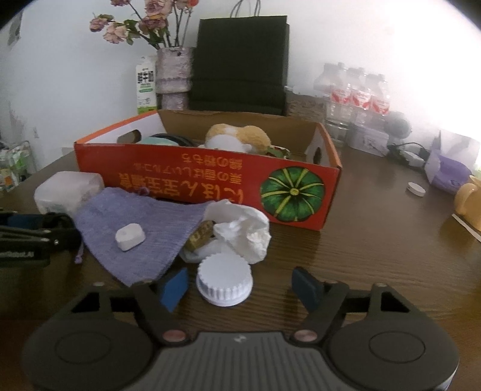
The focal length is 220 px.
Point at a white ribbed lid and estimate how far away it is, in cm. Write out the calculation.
Position in the image: (224, 280)
Edges: (196, 285), (251, 274)
Span in pixels = sqrt((251 - 196)**2 + (285 - 274)**2) = 56 px
Physical span ~ 4.0 cm
Depth = focal length * physical span / span in pixels = 220 * 4.0 / 56 = 15.7 cm
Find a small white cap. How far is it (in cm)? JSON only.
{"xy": [413, 188], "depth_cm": 32.7}
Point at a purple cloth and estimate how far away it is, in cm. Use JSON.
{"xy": [167, 224], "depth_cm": 18.9}
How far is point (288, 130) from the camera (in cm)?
38.0
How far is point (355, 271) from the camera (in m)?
0.18
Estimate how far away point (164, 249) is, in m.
0.16
